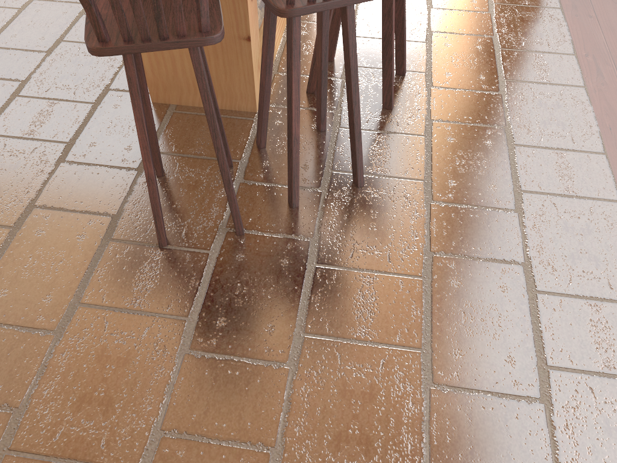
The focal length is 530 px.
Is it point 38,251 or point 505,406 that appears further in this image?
point 38,251

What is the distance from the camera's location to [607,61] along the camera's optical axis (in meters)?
2.92

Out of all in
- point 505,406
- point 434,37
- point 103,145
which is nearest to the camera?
point 505,406

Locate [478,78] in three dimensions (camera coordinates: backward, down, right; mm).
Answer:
(-2816, -805, 894)

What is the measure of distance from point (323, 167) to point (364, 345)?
2.88 feet

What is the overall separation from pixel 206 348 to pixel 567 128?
77.5 inches

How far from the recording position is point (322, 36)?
2.06 m

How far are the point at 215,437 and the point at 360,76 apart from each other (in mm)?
1963

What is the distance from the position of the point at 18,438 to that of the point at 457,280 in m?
1.55

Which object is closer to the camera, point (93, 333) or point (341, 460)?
point (341, 460)

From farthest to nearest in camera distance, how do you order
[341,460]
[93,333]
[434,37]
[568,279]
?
1. [434,37]
2. [568,279]
3. [93,333]
4. [341,460]

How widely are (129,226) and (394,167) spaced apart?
3.80 feet

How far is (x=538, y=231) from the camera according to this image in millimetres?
2150

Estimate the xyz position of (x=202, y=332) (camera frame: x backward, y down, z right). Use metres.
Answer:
(-1.85, 0.35, -0.37)

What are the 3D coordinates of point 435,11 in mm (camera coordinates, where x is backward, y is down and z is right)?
(-3263, -1345, 774)

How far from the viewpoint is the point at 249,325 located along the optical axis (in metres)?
1.87

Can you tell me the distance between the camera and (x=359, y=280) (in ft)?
6.54

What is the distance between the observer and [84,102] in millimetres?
2669

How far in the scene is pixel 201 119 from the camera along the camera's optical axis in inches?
102

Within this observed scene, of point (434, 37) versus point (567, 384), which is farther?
point (434, 37)

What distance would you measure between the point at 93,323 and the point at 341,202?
106 cm

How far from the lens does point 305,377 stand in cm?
175

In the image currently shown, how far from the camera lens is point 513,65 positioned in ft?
9.50
